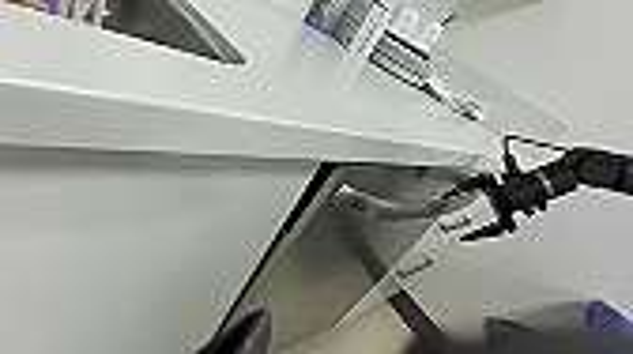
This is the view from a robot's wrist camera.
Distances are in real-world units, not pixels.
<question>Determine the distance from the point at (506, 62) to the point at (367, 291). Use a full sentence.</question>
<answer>The point at (506, 62) and the point at (367, 291) sit about 98.8 cm from each other.</answer>
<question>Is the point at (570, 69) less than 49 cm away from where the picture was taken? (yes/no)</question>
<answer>no</answer>
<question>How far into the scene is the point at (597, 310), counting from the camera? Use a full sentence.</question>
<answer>The range from the camera to the point at (597, 310) is 104.4 cm.</answer>
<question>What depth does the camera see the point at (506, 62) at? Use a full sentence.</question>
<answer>In this image, the depth of the point at (506, 62) is roughly 127.8 cm.</answer>
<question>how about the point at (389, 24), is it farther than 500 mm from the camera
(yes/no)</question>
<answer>yes</answer>
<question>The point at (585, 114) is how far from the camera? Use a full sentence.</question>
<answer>In camera coordinates, the point at (585, 114) has a depth of 114.6 cm.</answer>
